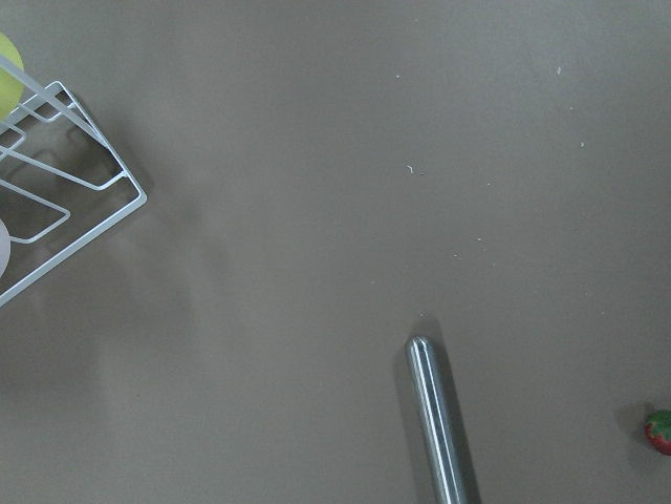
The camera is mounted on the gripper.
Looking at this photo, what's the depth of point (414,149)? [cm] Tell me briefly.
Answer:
The distance from the camera to point (414,149) is 43.0 centimeters.
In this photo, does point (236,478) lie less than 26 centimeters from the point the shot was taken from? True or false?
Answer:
False
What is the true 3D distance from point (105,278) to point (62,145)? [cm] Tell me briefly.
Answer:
The direct distance between point (105,278) and point (62,145) works out to 12.5 centimeters.
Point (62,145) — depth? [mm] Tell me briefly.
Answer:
Measured from the camera, point (62,145) is 427 millimeters away.
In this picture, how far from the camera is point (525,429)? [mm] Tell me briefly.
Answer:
Point (525,429) sits 397 millimeters from the camera.
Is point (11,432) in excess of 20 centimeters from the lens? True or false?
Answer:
True
